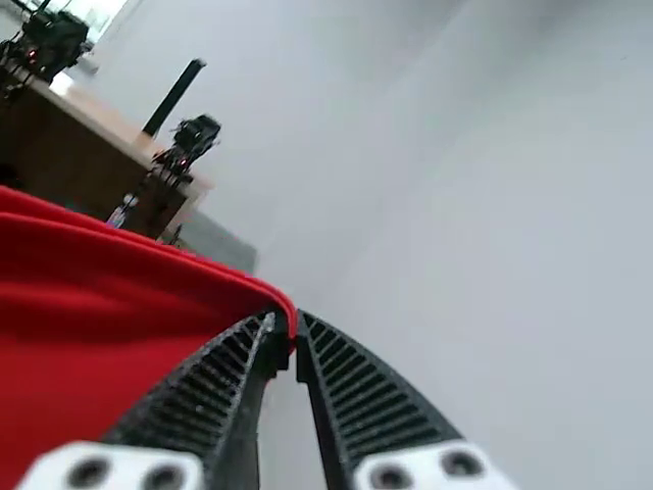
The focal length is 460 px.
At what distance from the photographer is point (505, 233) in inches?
28.15

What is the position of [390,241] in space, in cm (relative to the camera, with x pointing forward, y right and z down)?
(95.8, 14.4, 0.5)

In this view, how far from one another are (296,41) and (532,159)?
3.241 feet

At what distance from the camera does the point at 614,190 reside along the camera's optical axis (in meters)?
0.606

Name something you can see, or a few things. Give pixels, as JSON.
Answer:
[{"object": "red shirt", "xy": [92, 327]}]

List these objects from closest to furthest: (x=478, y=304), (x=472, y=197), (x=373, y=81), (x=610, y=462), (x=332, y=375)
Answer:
(x=332, y=375) < (x=610, y=462) < (x=478, y=304) < (x=472, y=197) < (x=373, y=81)

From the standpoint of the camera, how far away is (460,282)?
2.380ft

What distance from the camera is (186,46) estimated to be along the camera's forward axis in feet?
4.975

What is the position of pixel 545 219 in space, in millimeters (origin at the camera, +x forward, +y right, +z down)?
(669, 323, -27)

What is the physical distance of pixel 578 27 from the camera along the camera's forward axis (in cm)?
91.0

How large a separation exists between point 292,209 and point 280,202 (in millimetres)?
46

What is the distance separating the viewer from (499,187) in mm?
795

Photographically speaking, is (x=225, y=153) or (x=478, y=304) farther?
(x=225, y=153)

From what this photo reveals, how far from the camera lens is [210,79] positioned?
1513mm

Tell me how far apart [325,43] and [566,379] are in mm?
1293

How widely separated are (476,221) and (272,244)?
0.829m

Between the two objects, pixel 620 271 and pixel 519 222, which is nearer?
pixel 620 271

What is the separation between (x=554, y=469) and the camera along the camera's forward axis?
452 millimetres
